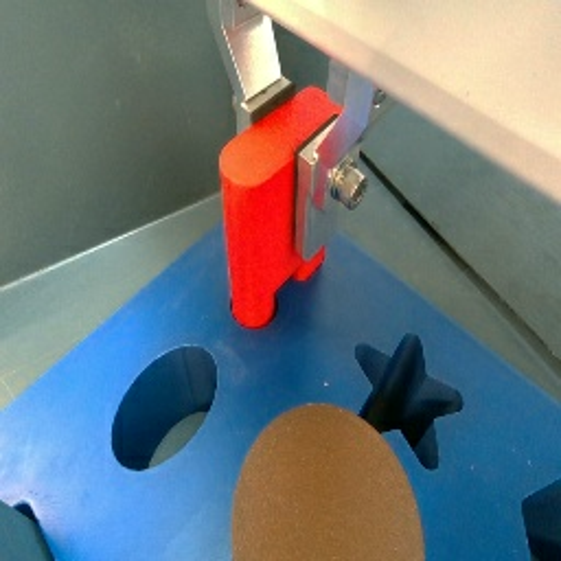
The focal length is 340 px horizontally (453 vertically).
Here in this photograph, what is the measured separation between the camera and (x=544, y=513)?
0.144 m

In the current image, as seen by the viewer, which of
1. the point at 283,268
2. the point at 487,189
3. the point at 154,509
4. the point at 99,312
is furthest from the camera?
the point at 487,189

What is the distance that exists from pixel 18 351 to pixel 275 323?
0.157m

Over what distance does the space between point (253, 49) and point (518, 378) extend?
0.150 m

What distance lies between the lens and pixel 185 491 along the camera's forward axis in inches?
4.63

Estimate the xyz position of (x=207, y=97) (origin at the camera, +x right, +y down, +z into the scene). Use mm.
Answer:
(-48, -98, 243)

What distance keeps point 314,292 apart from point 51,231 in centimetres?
17.9

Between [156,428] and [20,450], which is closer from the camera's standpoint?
[20,450]

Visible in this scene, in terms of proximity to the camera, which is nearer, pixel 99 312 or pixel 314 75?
pixel 99 312

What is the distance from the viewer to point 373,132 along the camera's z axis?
0.298m

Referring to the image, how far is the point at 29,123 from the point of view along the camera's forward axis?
0.198 metres

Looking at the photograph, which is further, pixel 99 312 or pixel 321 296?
pixel 99 312

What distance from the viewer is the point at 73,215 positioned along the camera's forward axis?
0.746 ft

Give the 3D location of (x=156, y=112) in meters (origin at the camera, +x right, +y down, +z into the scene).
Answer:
(-0.080, -0.085, 0.231)

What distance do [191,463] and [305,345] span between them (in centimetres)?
5.9

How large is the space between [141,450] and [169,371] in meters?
0.030

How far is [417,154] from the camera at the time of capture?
10.71 inches

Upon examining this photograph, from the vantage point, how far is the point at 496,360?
15.2 cm

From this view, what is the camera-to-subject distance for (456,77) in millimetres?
61

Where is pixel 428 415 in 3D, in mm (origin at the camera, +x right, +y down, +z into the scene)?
(70, 46, 155)

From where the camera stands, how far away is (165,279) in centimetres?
16.6

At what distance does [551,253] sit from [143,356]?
0.788ft

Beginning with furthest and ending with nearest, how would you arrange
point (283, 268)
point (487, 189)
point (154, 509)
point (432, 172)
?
1. point (432, 172)
2. point (487, 189)
3. point (283, 268)
4. point (154, 509)
